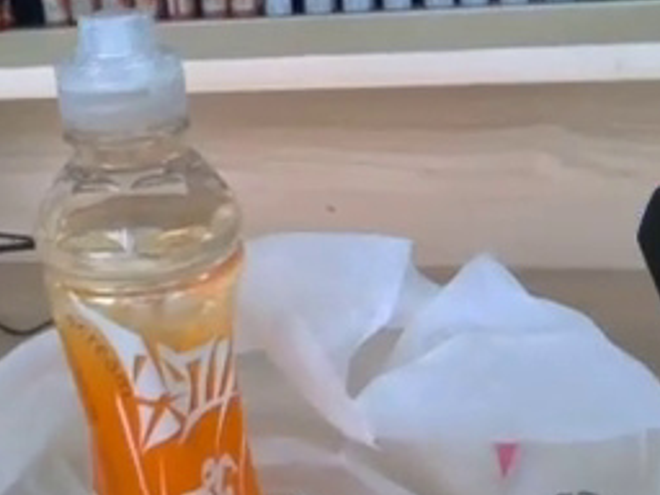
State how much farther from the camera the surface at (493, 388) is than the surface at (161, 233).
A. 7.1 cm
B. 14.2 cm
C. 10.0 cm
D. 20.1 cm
A.
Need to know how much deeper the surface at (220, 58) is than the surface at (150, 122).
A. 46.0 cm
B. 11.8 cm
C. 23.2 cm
C.
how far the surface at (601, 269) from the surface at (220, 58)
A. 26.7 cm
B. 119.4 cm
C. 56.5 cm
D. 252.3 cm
A.
